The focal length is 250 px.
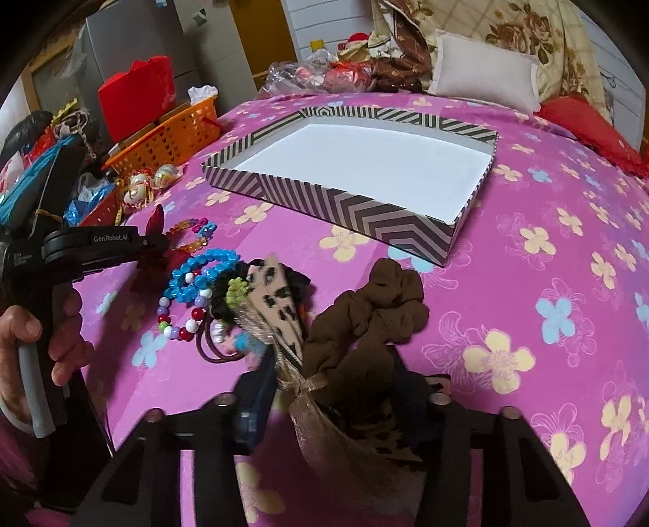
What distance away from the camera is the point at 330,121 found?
14.11 inches

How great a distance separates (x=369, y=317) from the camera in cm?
13.5

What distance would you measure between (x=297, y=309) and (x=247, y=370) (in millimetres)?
48

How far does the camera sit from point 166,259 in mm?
207

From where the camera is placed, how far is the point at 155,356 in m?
0.155

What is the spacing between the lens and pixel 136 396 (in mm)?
136

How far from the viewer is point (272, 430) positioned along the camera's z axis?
0.375 feet

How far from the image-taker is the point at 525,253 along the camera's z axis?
147 mm

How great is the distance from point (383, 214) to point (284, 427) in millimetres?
138

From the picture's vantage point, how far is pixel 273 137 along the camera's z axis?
35.1cm

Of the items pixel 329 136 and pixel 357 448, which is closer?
pixel 357 448

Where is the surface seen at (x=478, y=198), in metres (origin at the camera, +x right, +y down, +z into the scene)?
(0.143, -0.085, 0.193)

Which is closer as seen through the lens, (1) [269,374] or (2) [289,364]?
(1) [269,374]

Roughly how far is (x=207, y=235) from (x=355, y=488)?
24.3 centimetres

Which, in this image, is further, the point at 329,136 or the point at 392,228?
the point at 329,136

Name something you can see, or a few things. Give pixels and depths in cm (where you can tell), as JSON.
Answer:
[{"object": "black scrunchie", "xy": [218, 294], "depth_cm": 15.4}, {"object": "blue bead bracelet", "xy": [199, 272]}, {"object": "brown scrunchie", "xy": [377, 308], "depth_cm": 13.7}, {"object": "leopard-print bow", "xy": [276, 300], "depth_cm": 13.0}]

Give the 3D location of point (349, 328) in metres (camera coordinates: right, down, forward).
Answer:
(0.012, 0.021, 0.130)

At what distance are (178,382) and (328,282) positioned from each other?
125 millimetres
